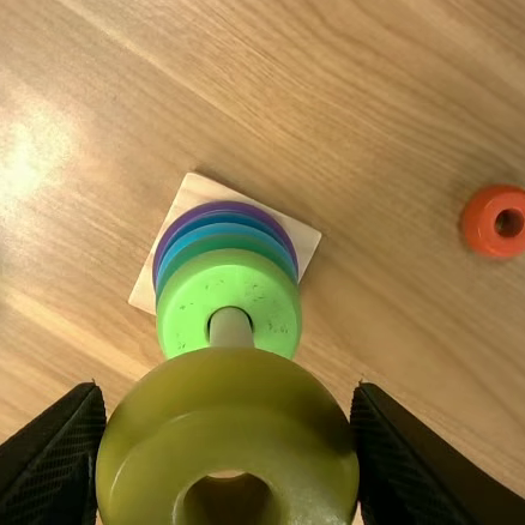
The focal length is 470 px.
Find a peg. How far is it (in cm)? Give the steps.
Pixel: (231, 329)
Opposite edges: (209, 327), (252, 327)
Size in the image = 252 - 209 = 43 px
True size ~ 1.4 cm
Distance = focal length * true size / size in the image = 470 * 1.4 / 43 = 15.3 cm
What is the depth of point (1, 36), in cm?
25.6
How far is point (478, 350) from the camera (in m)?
0.299
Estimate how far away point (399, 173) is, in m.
0.277
